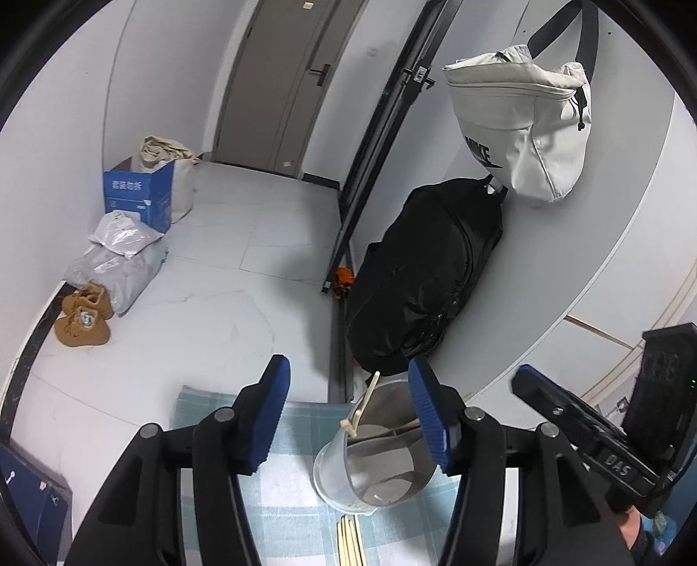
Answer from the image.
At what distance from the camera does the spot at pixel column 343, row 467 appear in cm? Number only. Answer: 20.6
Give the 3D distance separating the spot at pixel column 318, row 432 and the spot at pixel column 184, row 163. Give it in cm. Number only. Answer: 133.0
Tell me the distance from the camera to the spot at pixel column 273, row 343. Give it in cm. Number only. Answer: 93.8
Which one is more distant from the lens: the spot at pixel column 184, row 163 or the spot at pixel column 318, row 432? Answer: spot at pixel column 184, row 163
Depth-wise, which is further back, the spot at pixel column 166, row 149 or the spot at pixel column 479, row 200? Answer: spot at pixel column 166, row 149
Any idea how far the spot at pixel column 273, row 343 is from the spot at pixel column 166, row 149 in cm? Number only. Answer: 111.7
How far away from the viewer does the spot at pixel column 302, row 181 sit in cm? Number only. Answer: 223.9
